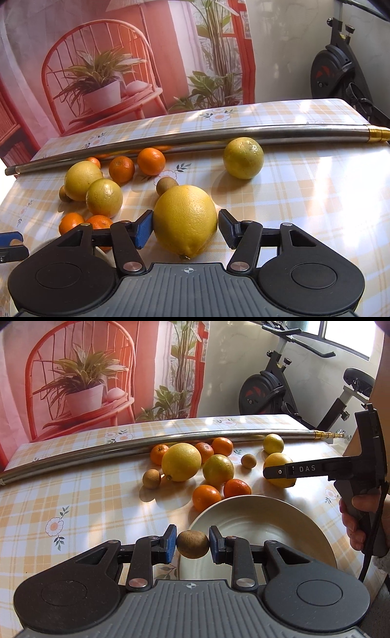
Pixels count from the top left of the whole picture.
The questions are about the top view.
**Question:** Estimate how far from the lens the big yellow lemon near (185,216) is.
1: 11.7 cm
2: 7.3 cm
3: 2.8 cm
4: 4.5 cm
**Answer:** 1

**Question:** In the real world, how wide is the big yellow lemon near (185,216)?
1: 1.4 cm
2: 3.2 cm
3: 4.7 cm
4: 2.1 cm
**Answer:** 3

